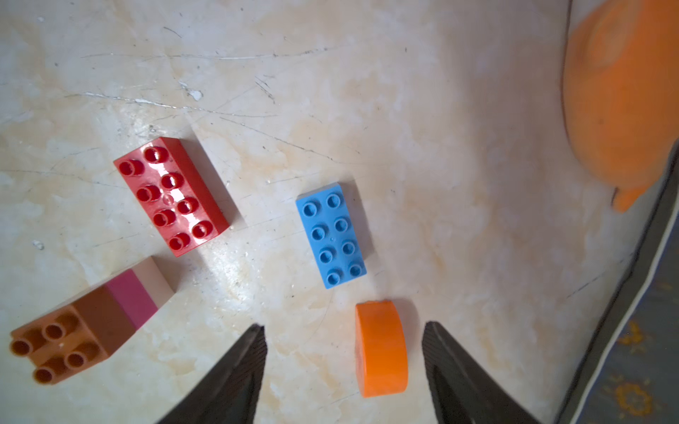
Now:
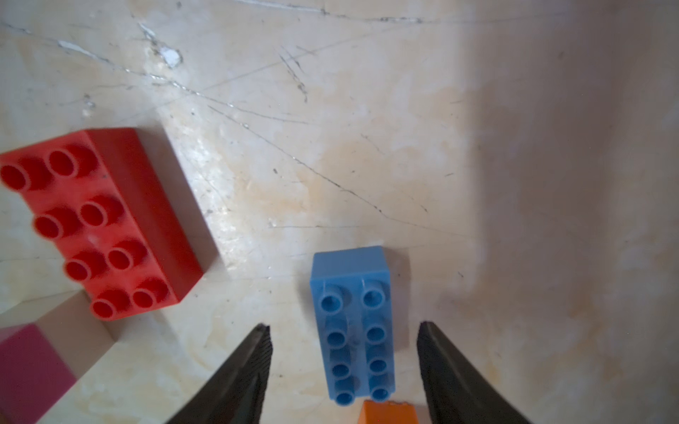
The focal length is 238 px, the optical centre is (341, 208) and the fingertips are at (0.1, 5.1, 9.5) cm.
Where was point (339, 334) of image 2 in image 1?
[319, 230]
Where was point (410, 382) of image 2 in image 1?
[384, 282]
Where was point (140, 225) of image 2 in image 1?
[193, 188]
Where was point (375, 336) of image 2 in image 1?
[341, 227]
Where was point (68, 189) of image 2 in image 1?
[154, 170]
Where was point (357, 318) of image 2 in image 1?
[328, 220]
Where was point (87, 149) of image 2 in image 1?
[161, 147]
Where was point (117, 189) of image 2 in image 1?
[179, 167]
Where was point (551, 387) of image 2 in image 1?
[484, 264]
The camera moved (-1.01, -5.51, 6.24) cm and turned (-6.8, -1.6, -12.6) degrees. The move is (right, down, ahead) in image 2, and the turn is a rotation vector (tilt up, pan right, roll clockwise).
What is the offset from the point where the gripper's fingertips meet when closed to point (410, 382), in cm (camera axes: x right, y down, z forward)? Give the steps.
Match in image 1: (384, 282)
Lens distortion: small
Without the rotation = (384, 282) rotated by (6.8, 1.6, 12.6) degrees = (376, 260)
Shift in y = 260 - 382 = -122 px
Pixels from centre = 260 - 208 = 52 px
Depth = (focal length × move down - pixels from centre × move ahead) / shift = (238 × (-5.51) - 52 × 6.24) / (-122) = (-1311.38 - 324.48) / (-122) = -1635.86 / (-122) = 13.4 cm
Right of the camera ≈ 3.8 cm
Down from the camera ≈ 9.1 cm
From the fingertips = (right, down, depth) - fingertips = (3.8, 9.1, 13.4) - (0.1, 5.1, 9.5) = (3.7, 4.0, 3.9) cm
Is that point where the fingertips would close? no
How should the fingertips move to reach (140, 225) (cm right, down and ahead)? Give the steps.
Match in image 1: (193, 188)
Lens distortion: small
Without the rotation = (193, 188) rotated by (6.8, 1.6, 12.6) degrees = (209, 128)
Shift in y = 128 - 225 = -97 px
Pixels from centre = 128 - 208 = -80 px
Depth = (focal length × move down - pixels from centre × move ahead) / shift = (238 × (-5.51) - (-80) × 6.24) / (-97) = (-1311.38 - (-499.2)) / (-97) = -812.18 / (-97) = 8.4 cm
Right of the camera = (x - centre x) × depth / focal length = (140 - 341) × 8.4 / 238 = -7.1 cm
Down from the camera = (y - centre y) × depth / focal length = (225 - 208) × 8.4 / 238 = 0.6 cm
From the fingertips = (right, down, depth) - fingertips = (-7.1, 0.6, 8.4) - (0.1, 5.1, 9.5) = (-7.2, -4.5, -1.1) cm
Is that point where the fingertips would close? no
